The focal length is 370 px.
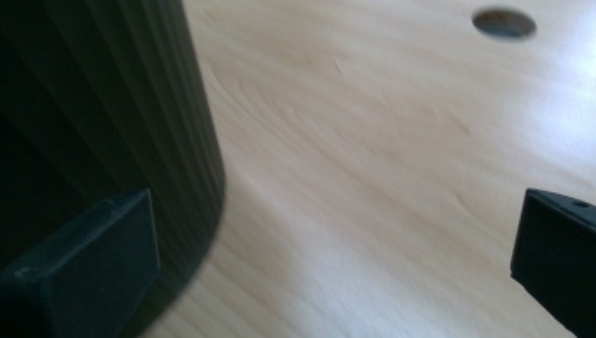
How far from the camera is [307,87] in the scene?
26.4 cm

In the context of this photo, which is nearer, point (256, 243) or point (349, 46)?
point (256, 243)

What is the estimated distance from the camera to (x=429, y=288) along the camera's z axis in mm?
172

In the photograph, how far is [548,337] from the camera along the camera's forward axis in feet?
0.513

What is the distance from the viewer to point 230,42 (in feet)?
0.995

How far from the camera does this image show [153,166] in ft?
0.425

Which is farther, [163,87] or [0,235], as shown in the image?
[163,87]

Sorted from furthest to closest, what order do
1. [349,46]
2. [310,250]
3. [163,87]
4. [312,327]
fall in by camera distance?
[349,46] → [310,250] → [312,327] → [163,87]

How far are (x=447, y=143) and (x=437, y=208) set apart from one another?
0.049 meters

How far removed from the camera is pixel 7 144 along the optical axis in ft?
0.295

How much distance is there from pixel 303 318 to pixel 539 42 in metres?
0.274

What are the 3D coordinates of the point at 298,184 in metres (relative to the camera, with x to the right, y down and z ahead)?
(0.001, 0.009, 0.213)

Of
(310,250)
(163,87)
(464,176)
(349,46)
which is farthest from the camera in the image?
(349,46)

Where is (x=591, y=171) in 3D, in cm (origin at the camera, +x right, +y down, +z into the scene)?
(16.9, 0.1, 20.6)

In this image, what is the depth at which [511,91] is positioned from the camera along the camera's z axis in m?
0.250

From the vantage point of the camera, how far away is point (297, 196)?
20.8cm

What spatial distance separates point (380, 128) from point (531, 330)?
5.33 inches

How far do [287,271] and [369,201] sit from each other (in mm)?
60

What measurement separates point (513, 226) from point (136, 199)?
18.6 centimetres

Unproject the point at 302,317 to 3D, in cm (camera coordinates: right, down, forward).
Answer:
(0.2, 6.9, 16.8)

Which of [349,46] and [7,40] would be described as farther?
[349,46]

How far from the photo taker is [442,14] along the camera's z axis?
1.025ft

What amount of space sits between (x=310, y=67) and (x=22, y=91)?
0.214 metres
